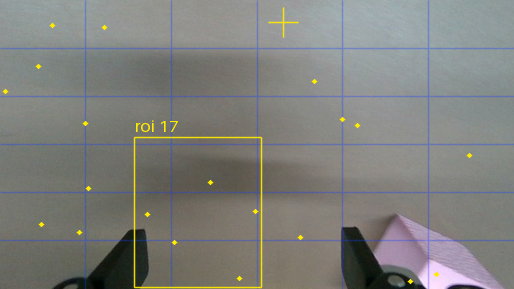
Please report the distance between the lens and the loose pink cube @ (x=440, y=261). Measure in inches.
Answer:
8.1
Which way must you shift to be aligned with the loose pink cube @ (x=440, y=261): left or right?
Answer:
right
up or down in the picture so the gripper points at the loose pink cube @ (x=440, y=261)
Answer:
down
